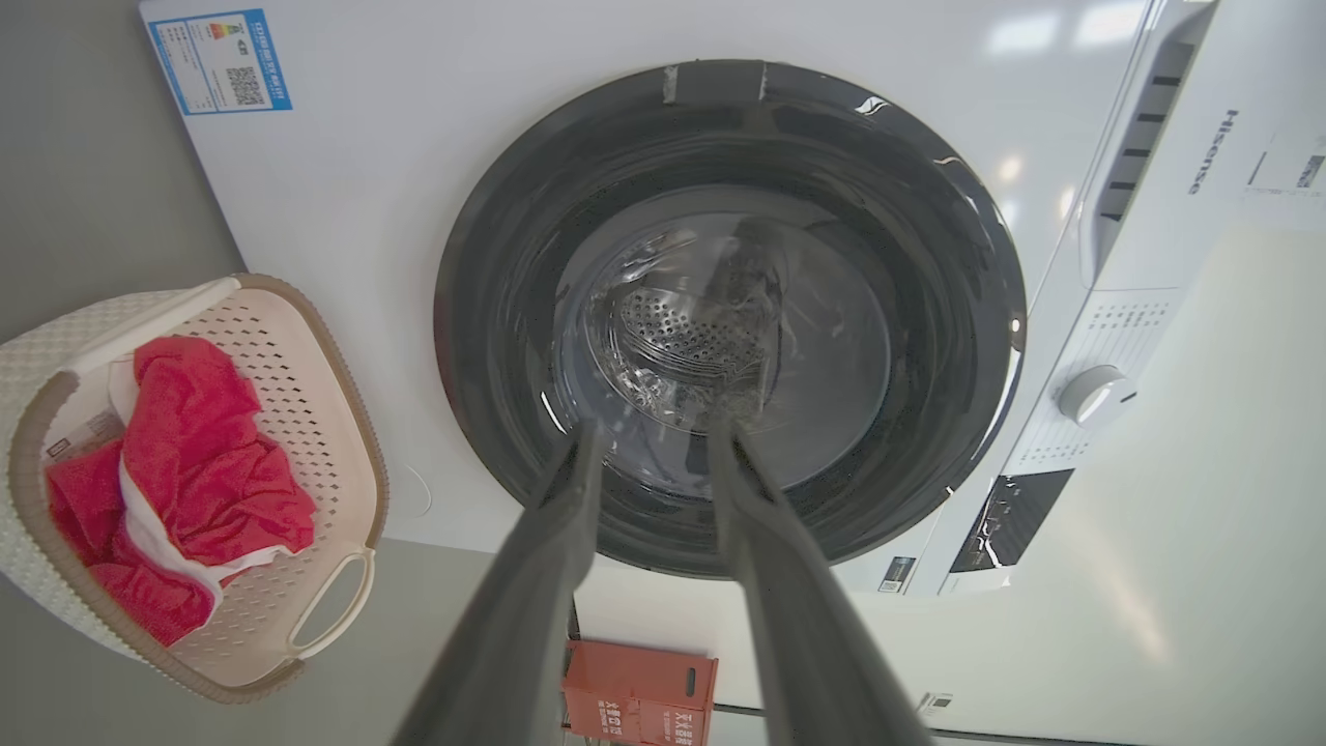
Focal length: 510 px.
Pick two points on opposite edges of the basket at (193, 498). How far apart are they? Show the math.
Real span ≈ 30.3 cm
Edges: (193, 289), (193, 690)
Span in the image = 690 − 289 = 401 px
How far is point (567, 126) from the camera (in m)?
0.364
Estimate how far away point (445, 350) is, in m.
0.495
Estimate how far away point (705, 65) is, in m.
0.338
